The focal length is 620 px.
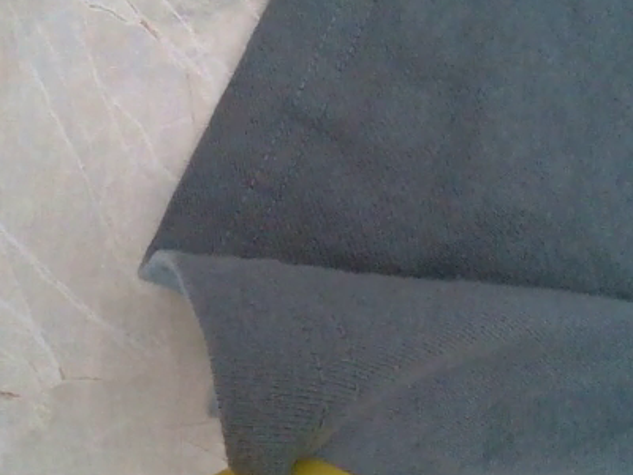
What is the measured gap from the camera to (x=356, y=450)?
0.134m

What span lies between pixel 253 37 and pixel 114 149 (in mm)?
40

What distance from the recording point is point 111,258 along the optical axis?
5.40 inches

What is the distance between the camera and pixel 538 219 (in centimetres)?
15.3

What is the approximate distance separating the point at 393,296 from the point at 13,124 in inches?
3.58

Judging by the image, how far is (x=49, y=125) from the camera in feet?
0.437

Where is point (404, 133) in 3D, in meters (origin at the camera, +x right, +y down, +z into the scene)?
(0.020, -0.024, 0.146)

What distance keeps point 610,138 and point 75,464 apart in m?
0.149

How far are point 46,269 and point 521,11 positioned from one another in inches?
4.88

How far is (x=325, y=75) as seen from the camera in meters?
0.143

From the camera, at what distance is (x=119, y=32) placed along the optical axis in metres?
0.135

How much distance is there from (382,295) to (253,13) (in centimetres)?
6.8

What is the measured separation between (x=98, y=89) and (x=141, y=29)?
0.053 ft

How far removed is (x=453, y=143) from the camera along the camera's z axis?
148 mm

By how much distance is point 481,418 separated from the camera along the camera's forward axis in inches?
5.49

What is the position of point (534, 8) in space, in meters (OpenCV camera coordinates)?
(0.050, -0.053, 0.150)

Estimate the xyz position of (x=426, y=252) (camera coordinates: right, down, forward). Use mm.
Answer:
(26, 4, 149)

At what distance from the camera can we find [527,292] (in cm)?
14.9
